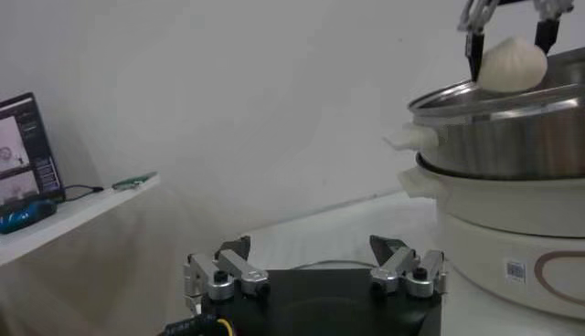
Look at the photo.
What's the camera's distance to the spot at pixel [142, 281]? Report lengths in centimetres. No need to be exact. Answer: I'd say 84 centimetres.
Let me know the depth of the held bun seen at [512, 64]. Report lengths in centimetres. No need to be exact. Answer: The camera is 36 centimetres from the held bun seen at [512, 64].
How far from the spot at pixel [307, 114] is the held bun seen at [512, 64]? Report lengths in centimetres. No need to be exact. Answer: 40 centimetres
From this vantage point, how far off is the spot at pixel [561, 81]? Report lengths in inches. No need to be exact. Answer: Close to 16 inches.
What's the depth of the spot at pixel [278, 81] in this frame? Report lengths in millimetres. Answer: I'd say 664 millimetres.
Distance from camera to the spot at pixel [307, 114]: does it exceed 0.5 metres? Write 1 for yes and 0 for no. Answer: 1
